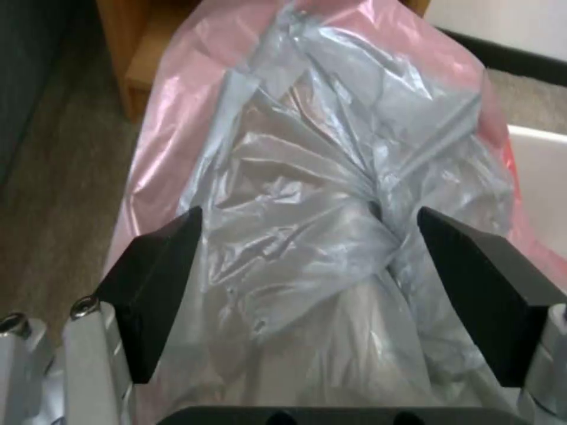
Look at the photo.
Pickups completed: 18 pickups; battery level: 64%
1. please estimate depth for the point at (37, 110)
44.1cm
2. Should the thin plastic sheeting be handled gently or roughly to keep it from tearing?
Gently
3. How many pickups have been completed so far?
18 pickups
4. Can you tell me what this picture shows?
A robot gripper with two dark fingers is held over crumpled clear and pinkish plastic, with a brown floor and a bit of wooden furniture behind.
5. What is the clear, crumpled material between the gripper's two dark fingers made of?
Plastic
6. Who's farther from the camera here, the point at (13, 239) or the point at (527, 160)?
the point at (13, 239)
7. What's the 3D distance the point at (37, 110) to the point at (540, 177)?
62.0cm
